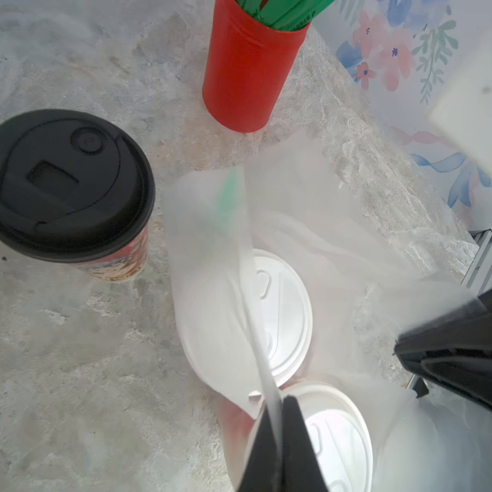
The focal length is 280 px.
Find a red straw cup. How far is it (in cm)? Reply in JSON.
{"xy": [253, 52], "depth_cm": 30.4}
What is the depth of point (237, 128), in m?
0.397
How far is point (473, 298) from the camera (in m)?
0.119
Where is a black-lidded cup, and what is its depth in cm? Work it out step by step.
Location: (61, 188)
Edge pixels: (42, 259), (88, 114)
Size in pixels = √((88 - 42)² + (259 - 114)²) = 152 px
Real size ≈ 8.1 cm
Distance = focal length · real size / size in pixels = 280 · 8.1 / 152 = 14.9 cm
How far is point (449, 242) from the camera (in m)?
0.531
